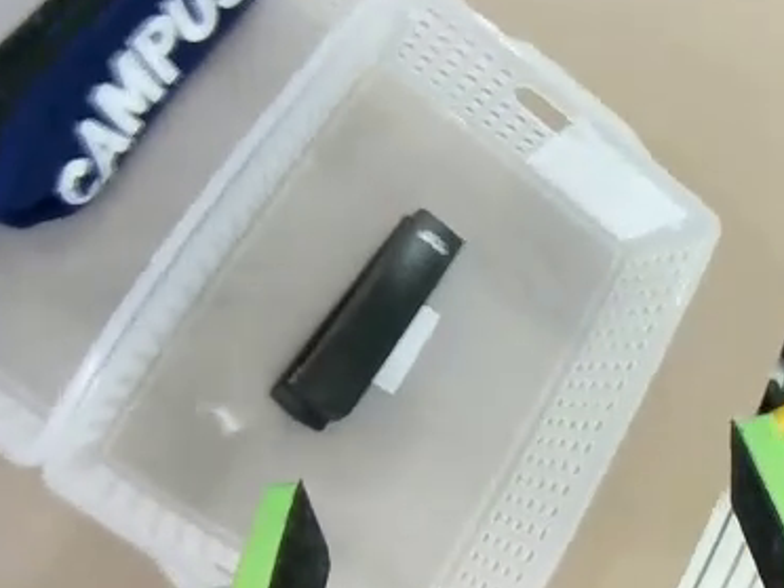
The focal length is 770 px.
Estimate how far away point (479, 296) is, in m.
0.419
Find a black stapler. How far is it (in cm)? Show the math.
Location: (365, 319)
Edges: (341, 299), (398, 343)
Size in pixels = √((398 − 341)² + (343 − 299)²) = 72 px
Physical size ≈ 3.3 cm
Distance = focal length × physical size / size in pixels = 770 × 3.3 / 72 = 35.3 cm
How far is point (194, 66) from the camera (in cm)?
35.6
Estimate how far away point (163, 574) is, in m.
0.324
